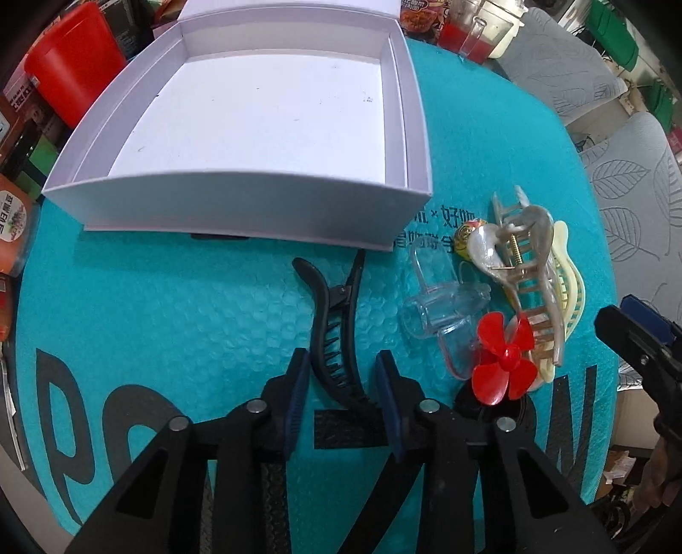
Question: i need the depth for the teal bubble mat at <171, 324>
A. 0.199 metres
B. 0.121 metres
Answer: B.

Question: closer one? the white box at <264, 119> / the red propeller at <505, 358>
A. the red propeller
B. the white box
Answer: A.

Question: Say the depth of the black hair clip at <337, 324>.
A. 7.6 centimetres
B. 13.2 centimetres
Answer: B.

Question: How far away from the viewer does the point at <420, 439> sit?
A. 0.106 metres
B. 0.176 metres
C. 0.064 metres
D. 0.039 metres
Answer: C.

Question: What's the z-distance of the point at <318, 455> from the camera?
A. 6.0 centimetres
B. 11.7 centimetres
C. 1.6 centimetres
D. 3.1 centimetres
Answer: B.

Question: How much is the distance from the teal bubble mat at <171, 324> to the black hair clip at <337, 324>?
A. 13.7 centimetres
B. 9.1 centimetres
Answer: B.

